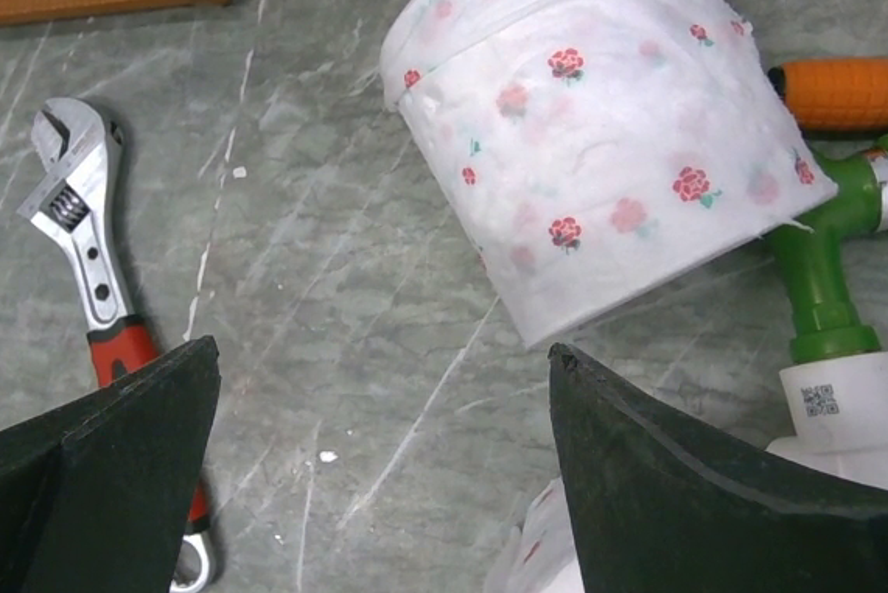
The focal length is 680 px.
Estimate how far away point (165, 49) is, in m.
0.349
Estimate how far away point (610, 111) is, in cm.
18.7
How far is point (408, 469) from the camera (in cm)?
30.1
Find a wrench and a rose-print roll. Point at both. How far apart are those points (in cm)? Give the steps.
Wrench: at (73, 134), depth ~ 34.2 cm
Rose-print roll: at (577, 87), depth ~ 19.0 cm
Gap in the image plane ~ 21.8 cm
Depth gap = 34.2 - 19.0 = 15.2 cm
Total distance = sqrt(gap in the image plane**2 + depth gap**2) = sqrt(21.8**2 + 15.2**2) = 26.6 cm
